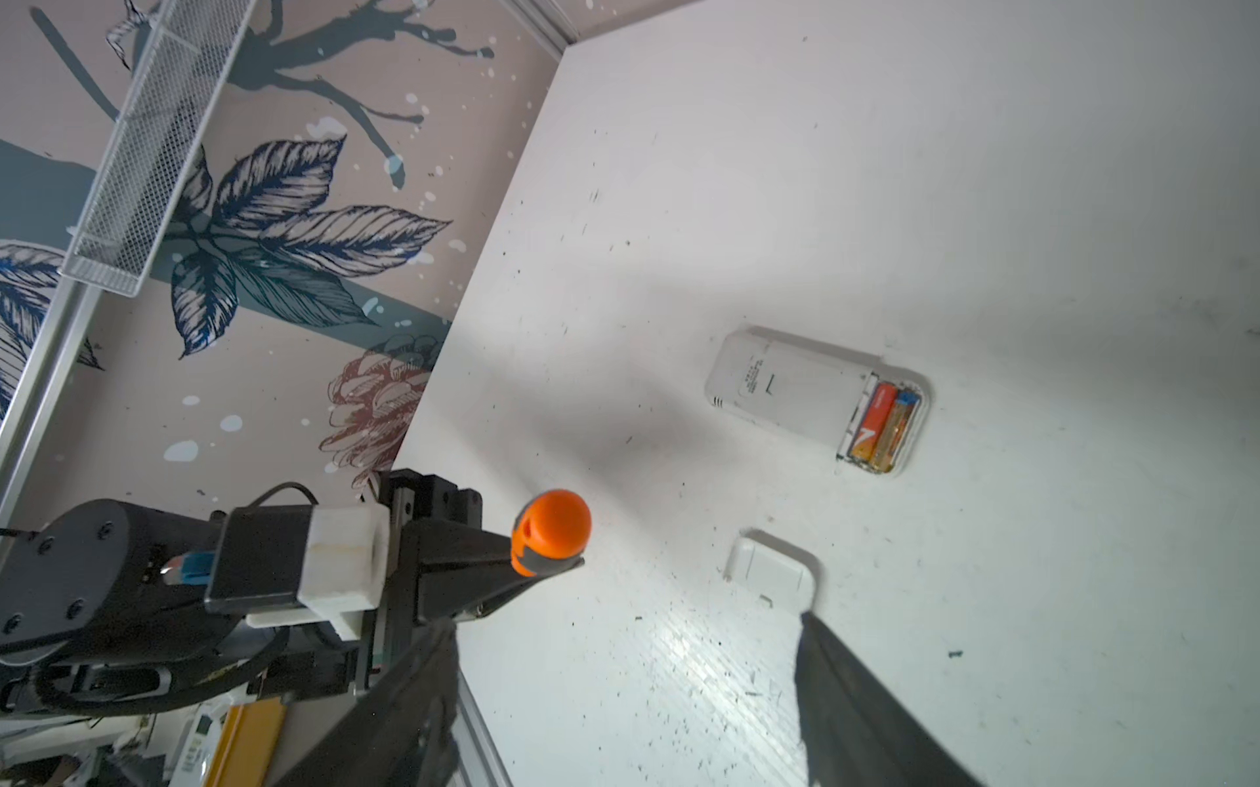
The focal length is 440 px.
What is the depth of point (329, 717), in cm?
60.7
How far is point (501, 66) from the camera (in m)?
0.672
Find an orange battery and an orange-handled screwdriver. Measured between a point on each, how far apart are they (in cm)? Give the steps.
Orange battery: pixel (881, 403), depth ~ 24.5 cm
Orange-handled screwdriver: pixel (553, 523), depth ~ 13.9 cm
Difference across the image ~ 16.7 cm
Depth difference = 24.5 - 13.9 = 10.6 cm
Total distance = sqrt(difference across the image**2 + depth difference**2) = sqrt(16.7**2 + 10.6**2) = 19.8 cm
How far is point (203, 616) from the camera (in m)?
0.196
